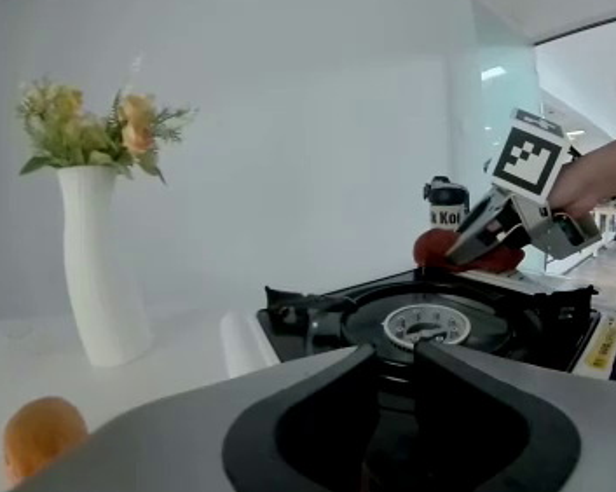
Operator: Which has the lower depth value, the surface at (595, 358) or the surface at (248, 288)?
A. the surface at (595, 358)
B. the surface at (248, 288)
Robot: A.
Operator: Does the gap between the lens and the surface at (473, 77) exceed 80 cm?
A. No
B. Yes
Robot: B.
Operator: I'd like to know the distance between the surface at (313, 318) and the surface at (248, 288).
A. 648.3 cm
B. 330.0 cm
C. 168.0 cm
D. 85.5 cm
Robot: D.
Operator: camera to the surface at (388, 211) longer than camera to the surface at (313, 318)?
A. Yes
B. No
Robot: A.
